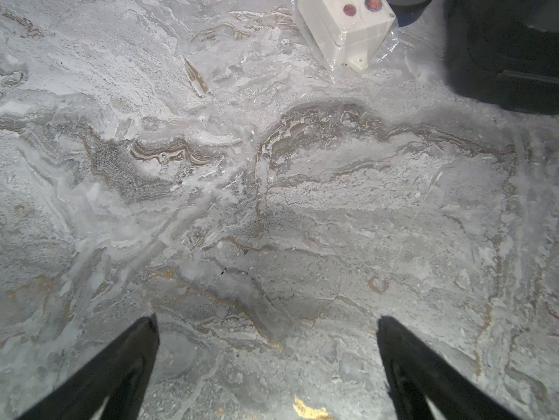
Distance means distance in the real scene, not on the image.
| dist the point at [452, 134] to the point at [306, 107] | 13.2 centimetres |
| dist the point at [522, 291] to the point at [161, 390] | 26.5 centimetres |
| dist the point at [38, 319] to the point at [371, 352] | 24.6 centimetres |
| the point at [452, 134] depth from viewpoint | 21.6 centimetres |
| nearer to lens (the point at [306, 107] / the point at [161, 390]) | the point at [161, 390] |
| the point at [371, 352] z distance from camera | 17.2 centimetres |
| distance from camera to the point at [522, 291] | 18.3 centimetres |
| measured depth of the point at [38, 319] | 17.1 centimetres |
